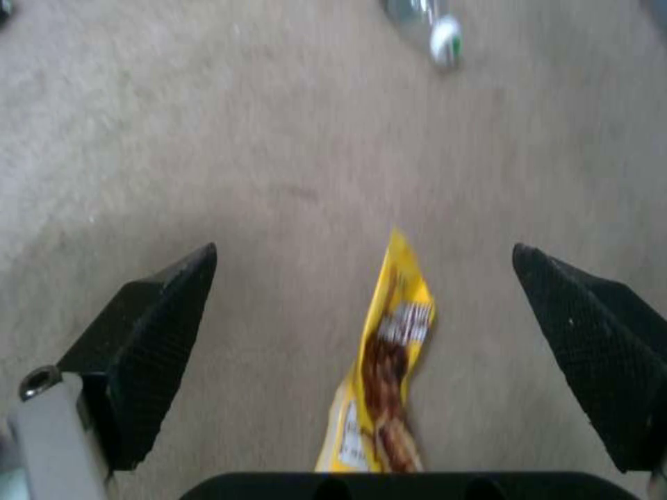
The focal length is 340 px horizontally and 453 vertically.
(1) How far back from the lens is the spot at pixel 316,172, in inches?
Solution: 12.5in
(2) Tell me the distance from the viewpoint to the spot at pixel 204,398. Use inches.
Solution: 9.4in
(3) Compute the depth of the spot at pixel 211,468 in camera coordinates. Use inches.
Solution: 8.6in
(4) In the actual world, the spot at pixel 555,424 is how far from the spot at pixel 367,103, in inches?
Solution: 10.3in
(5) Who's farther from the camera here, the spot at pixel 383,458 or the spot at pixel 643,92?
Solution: The spot at pixel 643,92
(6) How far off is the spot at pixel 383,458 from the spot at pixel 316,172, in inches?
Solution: 7.6in
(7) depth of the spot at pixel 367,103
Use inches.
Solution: 13.8in
